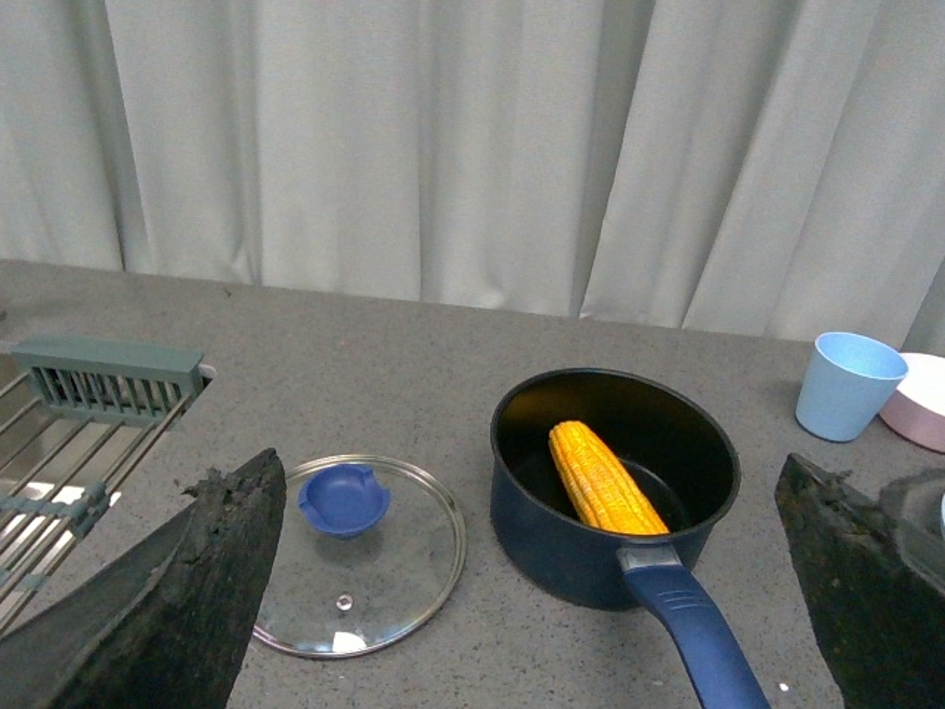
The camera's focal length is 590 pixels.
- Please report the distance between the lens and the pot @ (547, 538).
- around 36.6 centimeters
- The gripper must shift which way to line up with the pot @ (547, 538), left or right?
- right
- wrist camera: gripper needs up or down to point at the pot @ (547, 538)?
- down
